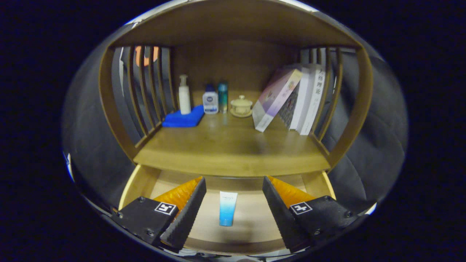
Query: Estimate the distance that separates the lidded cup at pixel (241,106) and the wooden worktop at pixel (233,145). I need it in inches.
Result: 7.0 in
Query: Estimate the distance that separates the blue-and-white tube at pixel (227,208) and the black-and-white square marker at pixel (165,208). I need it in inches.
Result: 9.1 in
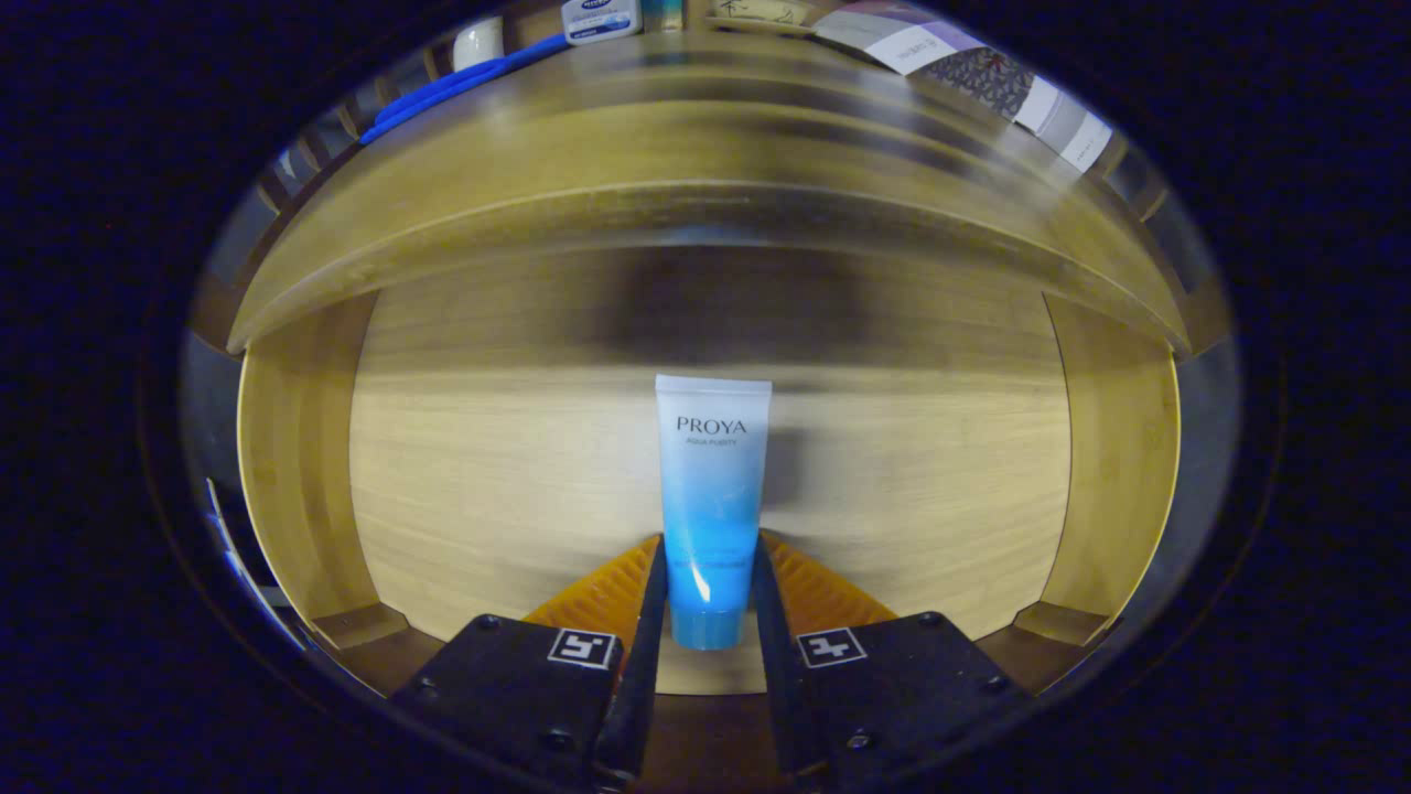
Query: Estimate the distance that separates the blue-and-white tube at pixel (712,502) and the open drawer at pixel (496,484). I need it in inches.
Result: 3.9 in
